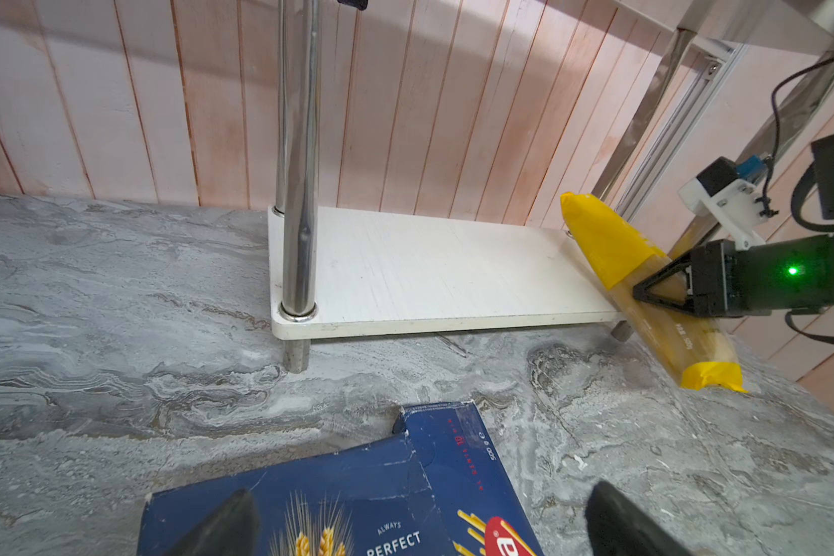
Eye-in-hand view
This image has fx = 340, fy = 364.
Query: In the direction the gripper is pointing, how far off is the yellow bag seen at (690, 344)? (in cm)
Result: 23.1
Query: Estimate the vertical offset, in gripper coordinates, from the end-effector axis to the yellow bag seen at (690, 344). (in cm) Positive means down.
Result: 9.8
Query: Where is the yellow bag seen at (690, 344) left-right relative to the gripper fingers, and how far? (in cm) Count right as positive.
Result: 27.5
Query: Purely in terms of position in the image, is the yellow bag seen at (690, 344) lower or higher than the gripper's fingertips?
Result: higher
